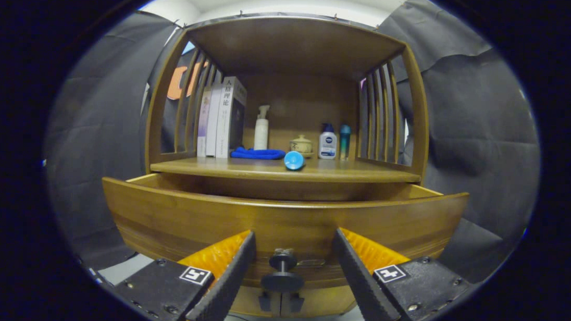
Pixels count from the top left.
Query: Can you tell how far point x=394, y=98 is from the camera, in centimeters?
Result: Estimated at 33.2 centimeters.
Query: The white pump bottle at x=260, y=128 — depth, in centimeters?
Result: About 53.9 centimeters.
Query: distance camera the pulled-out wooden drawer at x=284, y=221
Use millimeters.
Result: Approximately 140 millimeters.
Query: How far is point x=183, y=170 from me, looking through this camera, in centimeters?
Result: The depth is 24.5 centimeters.
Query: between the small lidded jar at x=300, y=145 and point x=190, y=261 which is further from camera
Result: The small lidded jar at x=300, y=145 is the more distant one.
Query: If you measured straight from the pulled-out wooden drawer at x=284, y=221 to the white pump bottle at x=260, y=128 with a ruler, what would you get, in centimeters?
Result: Roughly 44.6 centimeters in a straight line.
